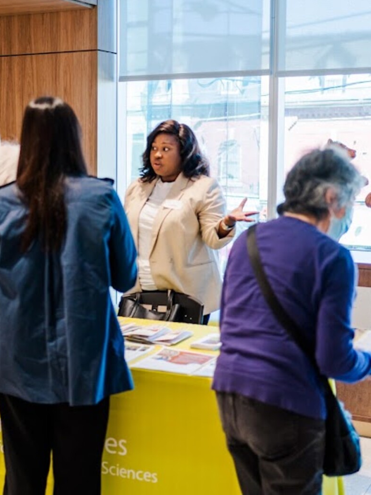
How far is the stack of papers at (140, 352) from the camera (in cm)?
317.8
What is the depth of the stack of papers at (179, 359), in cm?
302.5
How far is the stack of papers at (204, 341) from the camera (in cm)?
323.8
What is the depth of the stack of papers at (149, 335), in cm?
337.5
